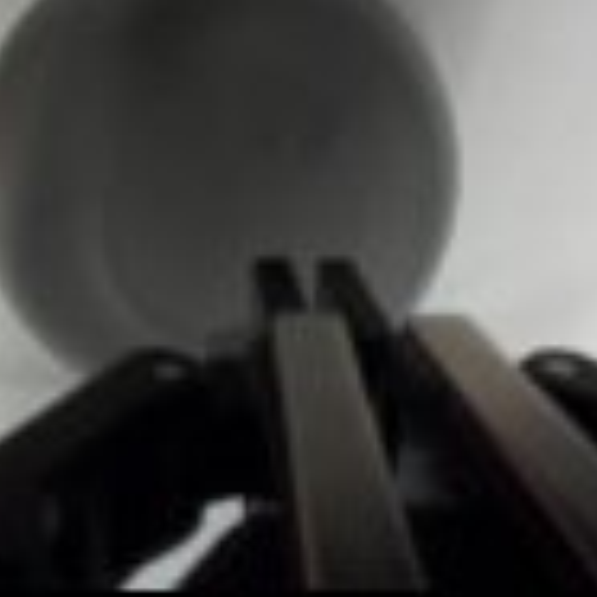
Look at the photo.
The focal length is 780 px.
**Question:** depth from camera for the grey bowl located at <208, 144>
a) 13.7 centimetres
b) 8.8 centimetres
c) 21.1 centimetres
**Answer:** c

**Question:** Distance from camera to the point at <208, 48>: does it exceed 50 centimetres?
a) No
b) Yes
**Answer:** a

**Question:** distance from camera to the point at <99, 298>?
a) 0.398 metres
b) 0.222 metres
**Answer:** b

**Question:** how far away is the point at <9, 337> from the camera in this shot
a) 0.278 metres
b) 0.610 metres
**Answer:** a

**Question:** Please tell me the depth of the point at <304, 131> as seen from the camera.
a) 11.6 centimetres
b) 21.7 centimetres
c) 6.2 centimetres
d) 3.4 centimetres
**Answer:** b

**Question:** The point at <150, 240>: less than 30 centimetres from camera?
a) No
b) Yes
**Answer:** b

